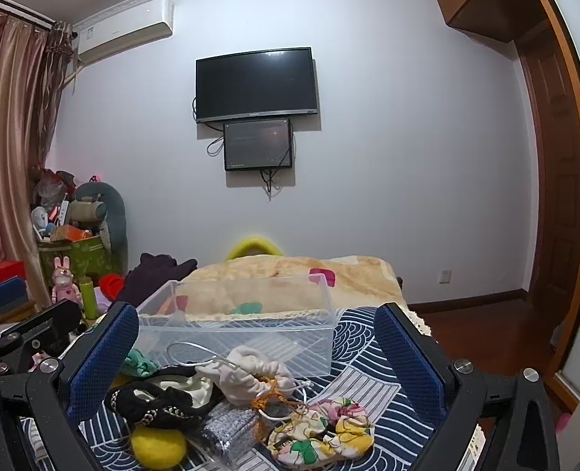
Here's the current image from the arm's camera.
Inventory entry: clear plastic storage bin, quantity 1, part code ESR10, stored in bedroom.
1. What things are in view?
In view are a clear bin, several bunched cloth items, a pink rabbit figure, two wall screens, an air conditioner, a curtain and a door.
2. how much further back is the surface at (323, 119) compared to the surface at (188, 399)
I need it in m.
1.36
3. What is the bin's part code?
The bin's part code is ESR10.
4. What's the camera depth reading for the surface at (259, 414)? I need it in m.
0.21
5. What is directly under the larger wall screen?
A smaller dark screen is mounted directly under the larger one.
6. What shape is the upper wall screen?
The upper wall screen is rectangular.
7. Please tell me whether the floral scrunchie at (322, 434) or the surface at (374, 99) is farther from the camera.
surface at (374, 99)
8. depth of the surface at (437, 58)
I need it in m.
1.45
